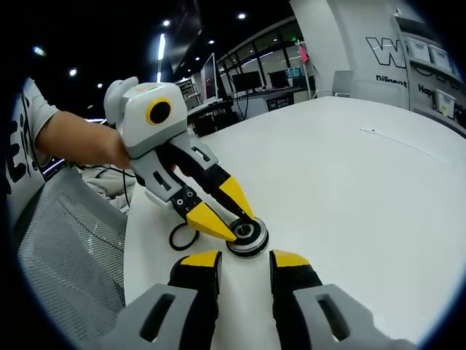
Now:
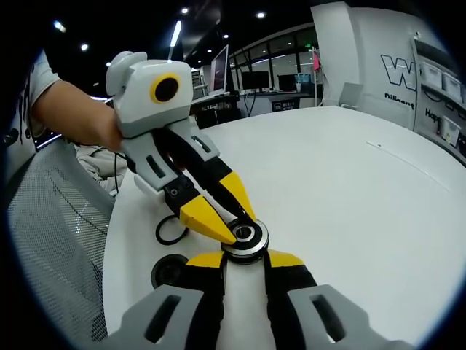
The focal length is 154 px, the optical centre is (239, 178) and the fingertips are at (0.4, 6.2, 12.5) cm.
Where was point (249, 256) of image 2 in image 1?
[250, 250]
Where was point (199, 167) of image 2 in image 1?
[200, 176]
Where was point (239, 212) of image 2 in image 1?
[239, 213]
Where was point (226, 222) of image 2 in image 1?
[228, 222]
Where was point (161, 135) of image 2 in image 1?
[163, 152]
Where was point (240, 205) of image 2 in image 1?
[239, 206]
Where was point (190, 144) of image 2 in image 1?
[191, 155]
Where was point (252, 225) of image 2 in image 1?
[251, 223]
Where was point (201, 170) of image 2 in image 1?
[203, 179]
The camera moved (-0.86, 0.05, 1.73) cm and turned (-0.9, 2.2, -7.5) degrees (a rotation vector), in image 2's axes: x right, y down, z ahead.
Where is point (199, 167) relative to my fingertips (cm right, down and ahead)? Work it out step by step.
Match in image 1: (200, 176)
Lens distortion: small
Without the rotation = (200, 176) rotated by (0.9, -2.2, 7.5) degrees = (194, 168)
Parallax in x = 194 − 199 = -5 px, too small to triangulate
Depth by eye ≈ 13.9 cm
Right of the camera ≈ -3.8 cm
Down from the camera ≈ -1.1 cm
Offset = (right, down, depth) − fingertips = (-3.8, -1.1, 13.9) − (0.4, 6.2, 12.5) = (-4.2, -7.3, 1.4) cm
Is that point where the fingertips would close? no
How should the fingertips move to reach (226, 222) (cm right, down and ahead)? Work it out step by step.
Match in image 1: (228, 222)
Lens distortion: small
Without the rotation = (228, 222) rotated by (0.9, -2.2, 7.5) degrees = (217, 217)
Parallax in x = 217 − 226 = -9 px, too small to triangulate
Depth by eye ≈ 16.6 cm
Right of the camera = (x − centre x) × depth ÷ focal length = (226 − 239) × 16.6 ÷ 154 = -1.4 cm
Down from the camera = (y − centre y) × depth ÷ focal length = (222 − 178) × 16.6 ÷ 154 = 4.7 cm
Offset = (right, down, depth) − fingertips = (-1.4, 4.7, 16.6) − (0.4, 6.2, 12.5) = (-1.8, -1.5, 4.1) cm
Is that point where the fingertips would close? no
